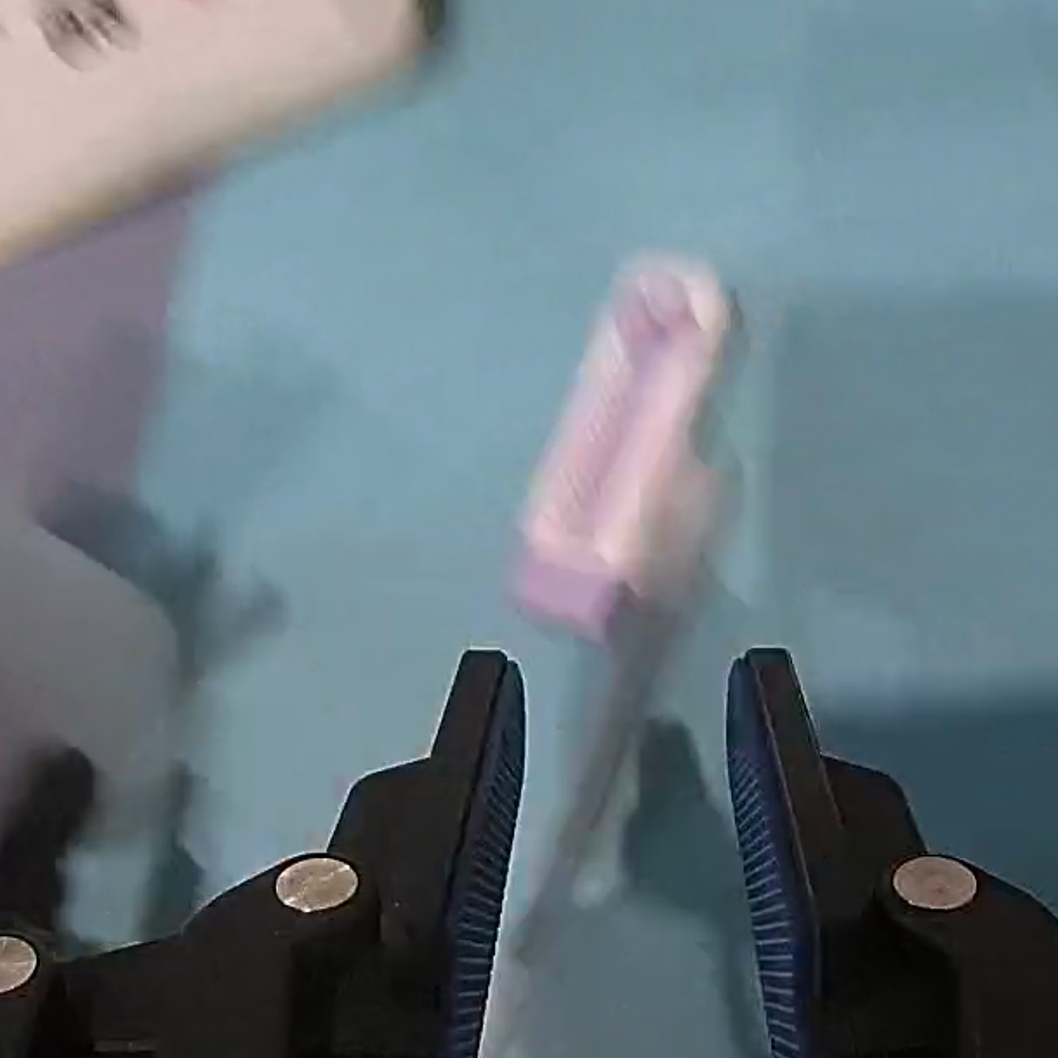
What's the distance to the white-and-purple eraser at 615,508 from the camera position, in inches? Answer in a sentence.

The white-and-purple eraser at 615,508 lies at roughly 7.9 inches from the camera.

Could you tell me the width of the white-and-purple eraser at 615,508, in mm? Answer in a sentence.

A gripper closing on the white-and-purple eraser at 615,508 needs an opening of about 31 millimeters.

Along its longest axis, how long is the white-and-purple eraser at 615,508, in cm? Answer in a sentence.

The estimate for the length of the white-and-purple eraser at 615,508 is 7.8 centimeters.

